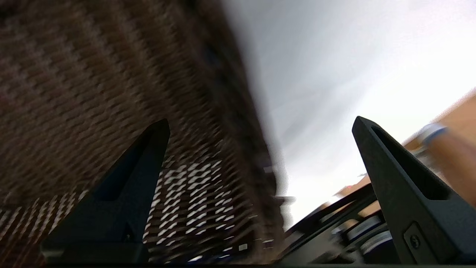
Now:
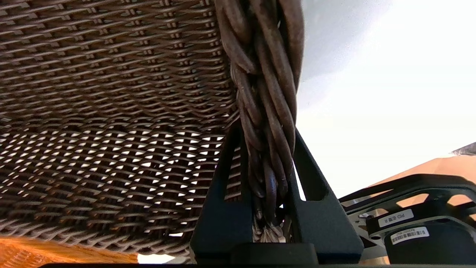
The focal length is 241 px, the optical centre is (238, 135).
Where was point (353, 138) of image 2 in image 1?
[320, 157]
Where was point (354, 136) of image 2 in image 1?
[321, 155]
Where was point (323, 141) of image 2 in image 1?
[294, 163]
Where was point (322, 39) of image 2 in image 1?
[279, 69]
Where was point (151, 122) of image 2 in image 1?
hidden
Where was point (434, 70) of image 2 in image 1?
[375, 90]
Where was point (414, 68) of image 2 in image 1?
[359, 89]
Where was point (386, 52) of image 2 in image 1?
[334, 77]
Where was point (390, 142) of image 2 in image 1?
[353, 157]
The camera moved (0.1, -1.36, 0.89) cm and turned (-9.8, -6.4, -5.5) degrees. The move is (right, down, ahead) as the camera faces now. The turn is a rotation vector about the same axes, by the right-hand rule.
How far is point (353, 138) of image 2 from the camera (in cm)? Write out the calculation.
Same point in image 1: (320, 157)
Lens distortion: small
Corrected for the turn = (320, 157) rotated by (9.8, 6.4, 5.5) degrees = (350, 125)
Disparity in y = 125 - 138 = -13 px
Pixels from centre = 125 - 135 = -10 px
Depth = (focal length * move down - pixels from centre * move ahead) / disparity = (241 * (-1.36) - (-10) * 0.89) / (-13) = (-327.76 - (-8.9)) / (-13) = -318.86 / (-13) = 24.5 cm
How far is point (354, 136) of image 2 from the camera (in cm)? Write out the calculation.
Same point in image 1: (321, 155)
Lens distortion: small
Corrected for the turn = (321, 155) rotated by (9.8, 6.4, 5.5) degrees = (352, 123)
Disparity in y = 123 - 136 = -13 px
Pixels from centre = 123 - 135 = -12 px
Depth = (focal length * move down - pixels from centre * move ahead) / disparity = (241 * (-1.36) - (-12) * 0.89) / (-13) = (-327.76 - (-10.68)) / (-13) = -317.08 / (-13) = 24.4 cm
